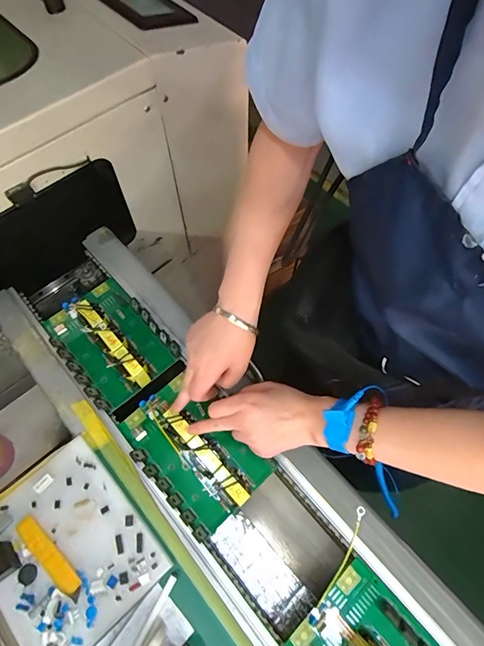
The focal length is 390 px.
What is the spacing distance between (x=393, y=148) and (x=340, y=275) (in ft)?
0.712

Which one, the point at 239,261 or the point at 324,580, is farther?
the point at 324,580

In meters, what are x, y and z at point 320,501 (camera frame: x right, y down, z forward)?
(0.093, 0.211, 0.464)

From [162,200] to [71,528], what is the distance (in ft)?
1.722

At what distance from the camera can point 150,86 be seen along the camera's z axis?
535mm

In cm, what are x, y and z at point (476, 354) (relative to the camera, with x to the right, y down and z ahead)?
(19.6, 2.6, 32.8)

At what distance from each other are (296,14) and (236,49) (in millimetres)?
388

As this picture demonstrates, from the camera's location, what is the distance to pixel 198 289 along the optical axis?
0.950 m

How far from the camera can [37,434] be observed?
0.601m

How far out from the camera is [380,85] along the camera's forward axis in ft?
0.789

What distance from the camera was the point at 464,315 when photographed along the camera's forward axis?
0.259 meters

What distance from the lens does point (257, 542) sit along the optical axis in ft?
1.775

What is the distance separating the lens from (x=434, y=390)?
1.410 feet

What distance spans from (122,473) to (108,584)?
11.3cm

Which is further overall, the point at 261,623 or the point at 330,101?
the point at 261,623

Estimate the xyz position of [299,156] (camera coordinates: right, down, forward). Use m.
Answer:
(0.060, -0.171, 0.404)

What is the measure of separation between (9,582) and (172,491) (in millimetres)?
188

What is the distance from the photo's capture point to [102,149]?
55.1 centimetres

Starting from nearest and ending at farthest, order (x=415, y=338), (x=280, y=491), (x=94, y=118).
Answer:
1. (x=415, y=338)
2. (x=94, y=118)
3. (x=280, y=491)

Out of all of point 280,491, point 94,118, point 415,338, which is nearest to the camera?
point 415,338

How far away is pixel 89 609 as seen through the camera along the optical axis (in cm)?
40.7

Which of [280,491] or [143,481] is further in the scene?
[280,491]

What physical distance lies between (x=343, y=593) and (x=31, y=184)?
24.27 inches
